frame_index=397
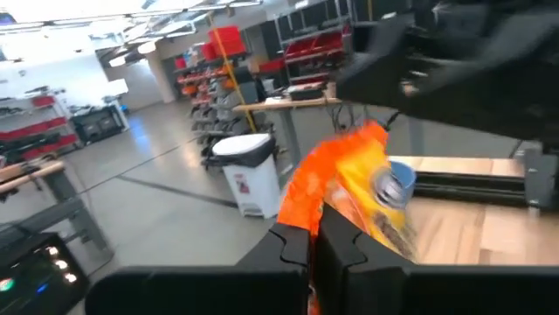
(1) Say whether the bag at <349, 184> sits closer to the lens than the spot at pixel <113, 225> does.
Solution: yes
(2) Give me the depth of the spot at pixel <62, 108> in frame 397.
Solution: 15.8 feet
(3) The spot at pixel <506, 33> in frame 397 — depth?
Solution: 0.5 feet
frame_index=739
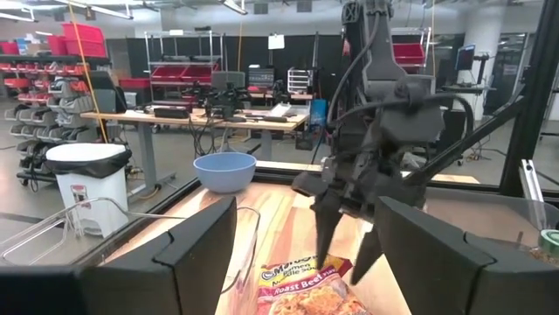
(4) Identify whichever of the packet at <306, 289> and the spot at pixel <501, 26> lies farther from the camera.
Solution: the spot at pixel <501, 26>
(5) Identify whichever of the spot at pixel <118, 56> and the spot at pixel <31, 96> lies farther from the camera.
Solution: the spot at pixel <118, 56>
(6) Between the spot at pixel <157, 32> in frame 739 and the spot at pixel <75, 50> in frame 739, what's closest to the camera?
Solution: the spot at pixel <75, 50> in frame 739
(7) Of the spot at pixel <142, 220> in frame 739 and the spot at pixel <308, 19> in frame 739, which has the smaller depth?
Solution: the spot at pixel <142, 220> in frame 739
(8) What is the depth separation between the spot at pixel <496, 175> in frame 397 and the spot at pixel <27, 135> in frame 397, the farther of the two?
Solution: 13.1 feet
